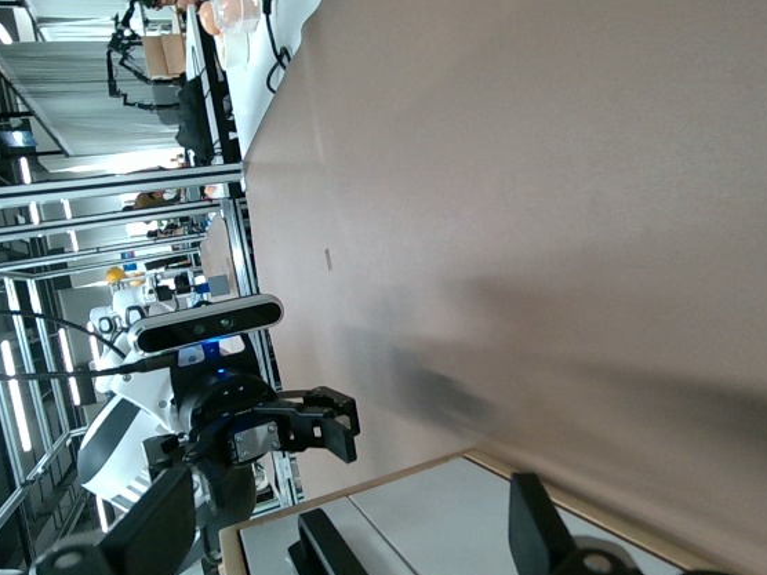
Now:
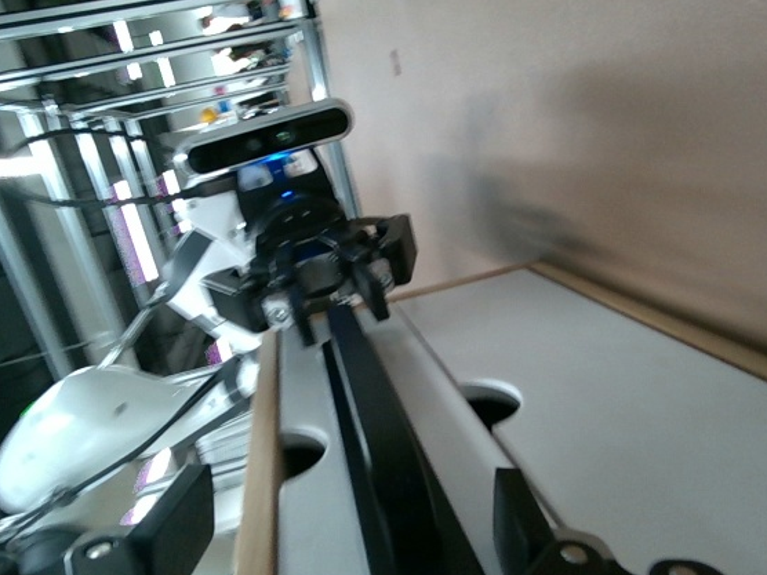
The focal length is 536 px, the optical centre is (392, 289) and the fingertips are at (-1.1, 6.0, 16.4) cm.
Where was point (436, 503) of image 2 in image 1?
out of view
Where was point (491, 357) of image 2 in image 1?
[450, 554]
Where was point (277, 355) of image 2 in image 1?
[244, 558]
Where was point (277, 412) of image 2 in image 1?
out of view
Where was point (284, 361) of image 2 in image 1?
[253, 569]
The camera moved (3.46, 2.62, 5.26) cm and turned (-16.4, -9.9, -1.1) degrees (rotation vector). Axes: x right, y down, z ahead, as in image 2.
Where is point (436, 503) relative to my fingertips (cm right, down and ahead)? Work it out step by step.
Same point in image 1: out of view, so can't triangulate
Depth ≈ 15.4 cm
Right of the camera = (x − centre x) × depth / focal length = (436 − 392) × 15.4 / 536 = 1.3 cm
Down from the camera = (y − centre y) × depth / focal length = (503 − 289) × 15.4 / 536 = 6.1 cm
Offset = (right, down, depth) − fingertips = (1.3, 6.1, 15.4) − (-1.1, 6.0, 16.4) = (2.4, 0.1, -1.0) cm
Between the fingers? maybe
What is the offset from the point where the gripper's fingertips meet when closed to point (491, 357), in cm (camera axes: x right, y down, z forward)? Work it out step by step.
Same point in image 1: (450, 554)
Lens distortion: small
With the camera's turn undone = (450, 554) rotated by (16.4, 9.9, 1.1) degrees = (534, 389)
Shift in x = 534 − 491 = 43 px
Pixels from centre = 534 − 392 = 142 px
Depth = (focal length × move right − pixels from centre × move ahead) / shift = (536 × 3.46 − 142 × 5.26) / 43 = (1854.56 − 746.92) / 43 = 1107.64 / 43 = 25.8 cm
Right of the camera = (x − centre x) × depth / focal length = (491 − 392) × 25.8 / 536 = 4.8 cm
Down from the camera = (y − centre y) × depth / focal length = (357 − 289) × 25.8 / 536 = 3.3 cm
Offset = (right, down, depth) − fingertips = (4.8, 3.3, 25.8) − (-1.1, 6.0, 16.4) = (5.9, -2.7, 9.4) cm
Between the fingers? no
